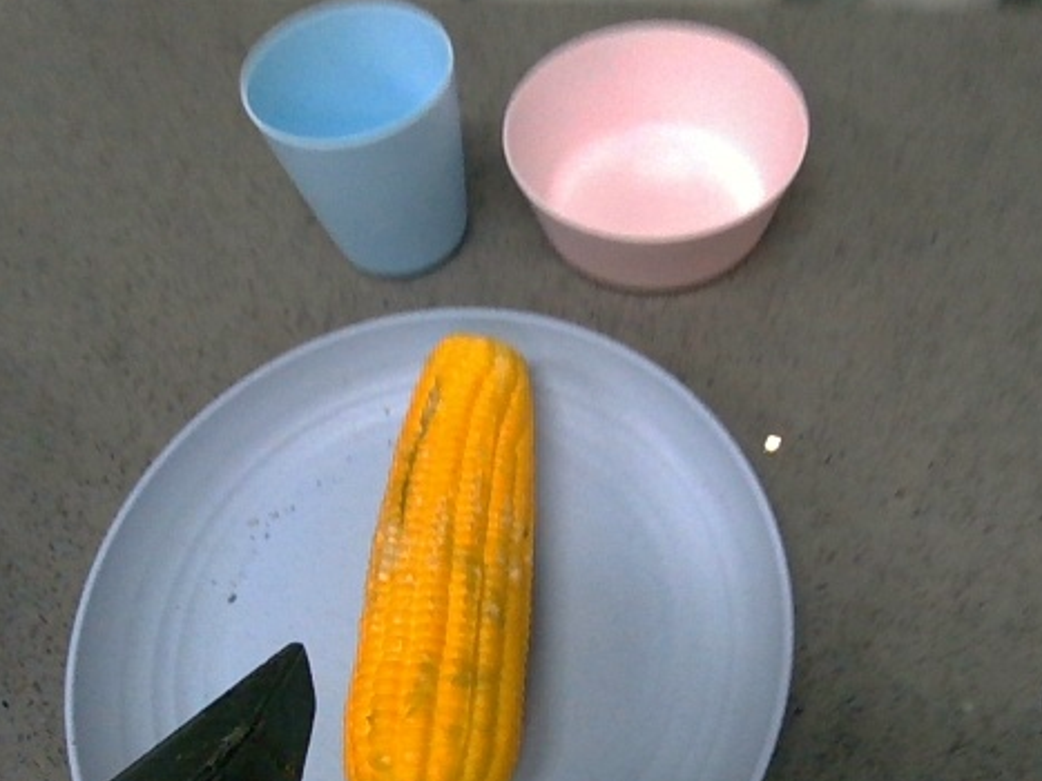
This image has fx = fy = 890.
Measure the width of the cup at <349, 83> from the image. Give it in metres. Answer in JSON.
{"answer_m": 0.069}
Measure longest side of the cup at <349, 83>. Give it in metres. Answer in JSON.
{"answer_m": 0.100}
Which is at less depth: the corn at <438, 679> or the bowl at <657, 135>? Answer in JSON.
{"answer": "corn"}
